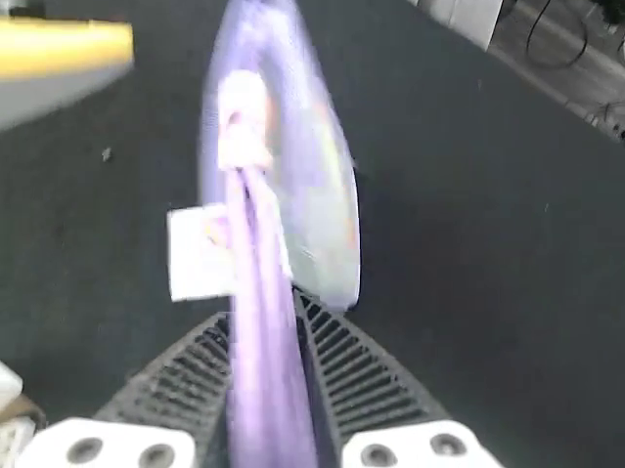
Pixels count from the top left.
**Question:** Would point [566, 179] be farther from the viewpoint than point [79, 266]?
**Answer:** yes

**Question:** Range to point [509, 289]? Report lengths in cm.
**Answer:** 36.1 cm

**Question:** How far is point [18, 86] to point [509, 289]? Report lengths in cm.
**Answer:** 34.8 cm

